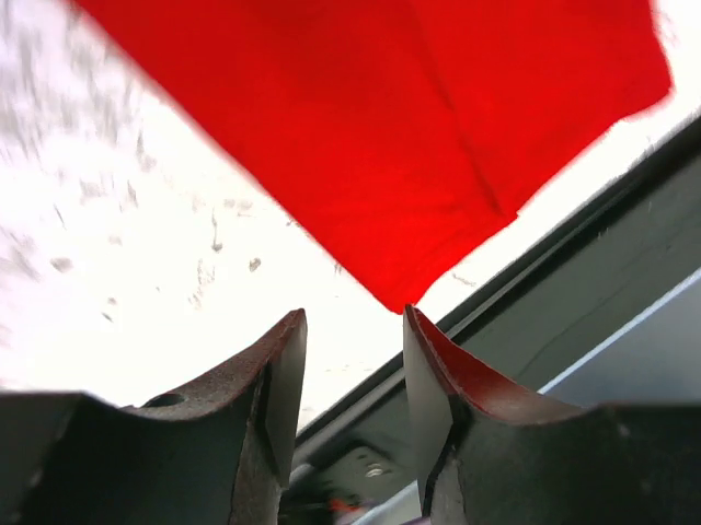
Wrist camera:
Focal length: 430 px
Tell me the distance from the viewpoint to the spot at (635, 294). 379 mm
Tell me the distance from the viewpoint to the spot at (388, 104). 238 mm
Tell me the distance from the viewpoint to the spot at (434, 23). 223 mm
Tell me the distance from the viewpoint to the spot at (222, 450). 59 mm
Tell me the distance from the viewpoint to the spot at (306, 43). 212 mm
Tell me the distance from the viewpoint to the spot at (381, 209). 270 mm
